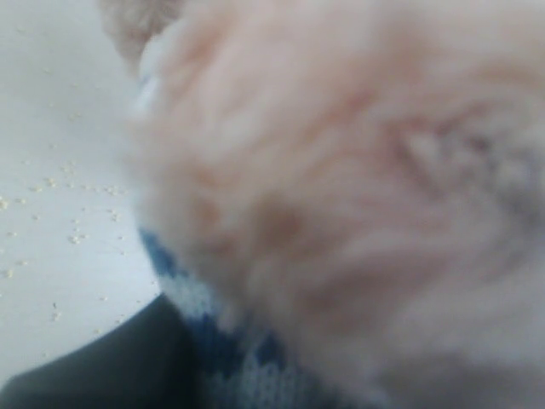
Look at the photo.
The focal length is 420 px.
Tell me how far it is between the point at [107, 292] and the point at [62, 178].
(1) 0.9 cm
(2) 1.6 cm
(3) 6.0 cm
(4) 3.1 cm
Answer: (3)
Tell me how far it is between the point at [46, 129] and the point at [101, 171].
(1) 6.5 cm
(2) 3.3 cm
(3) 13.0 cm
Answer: (2)
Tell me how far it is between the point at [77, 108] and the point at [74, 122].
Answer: 0.8 cm.
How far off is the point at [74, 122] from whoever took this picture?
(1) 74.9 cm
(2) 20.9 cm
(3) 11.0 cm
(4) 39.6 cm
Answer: (2)
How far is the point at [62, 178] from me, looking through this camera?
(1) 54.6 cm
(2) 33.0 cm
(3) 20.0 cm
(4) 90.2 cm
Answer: (3)
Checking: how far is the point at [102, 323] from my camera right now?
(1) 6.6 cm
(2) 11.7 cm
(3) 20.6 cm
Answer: (3)
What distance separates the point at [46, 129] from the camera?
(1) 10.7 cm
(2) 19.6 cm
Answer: (2)
